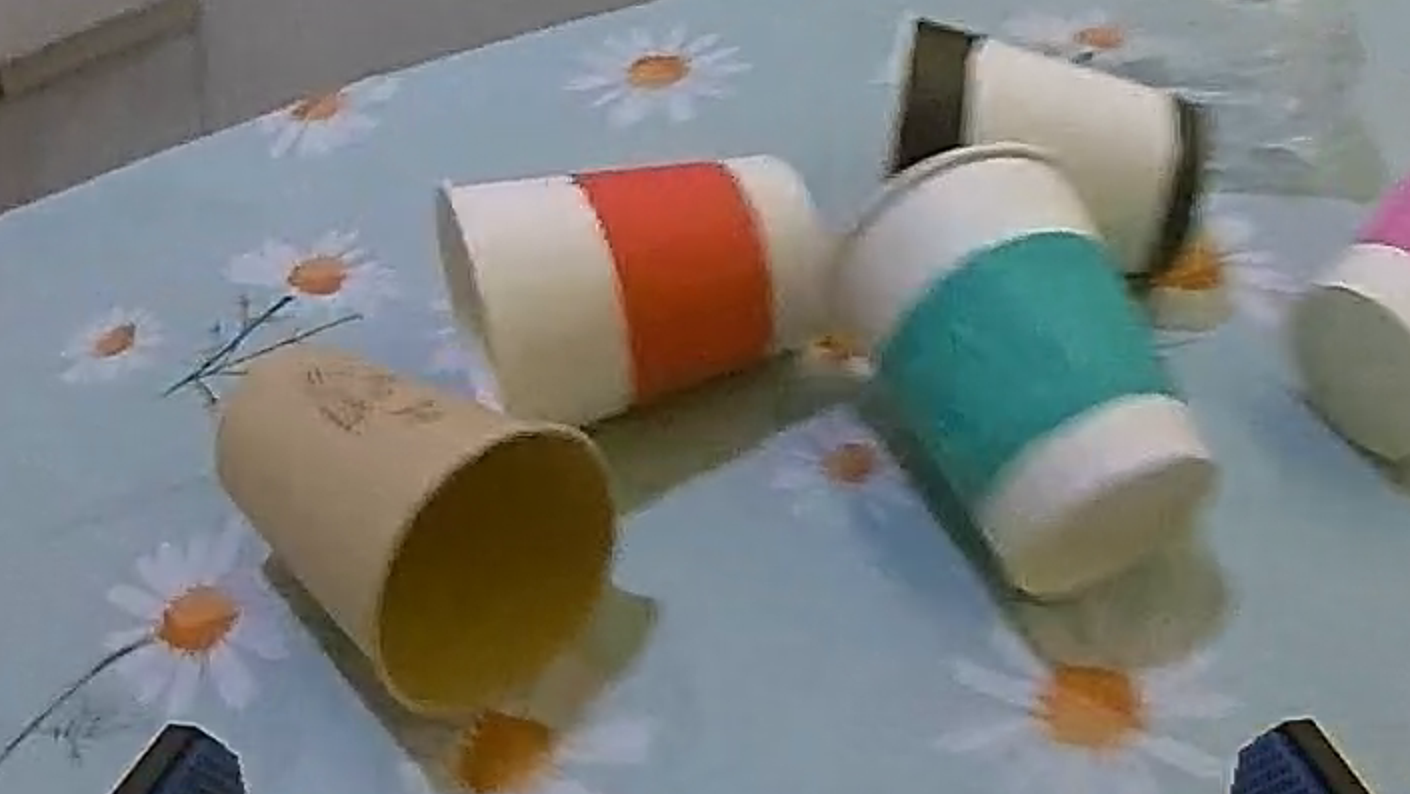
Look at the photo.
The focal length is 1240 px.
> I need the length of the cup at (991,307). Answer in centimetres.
10.7 centimetres
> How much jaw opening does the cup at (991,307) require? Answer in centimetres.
6.2 centimetres
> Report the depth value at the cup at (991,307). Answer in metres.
0.275 metres
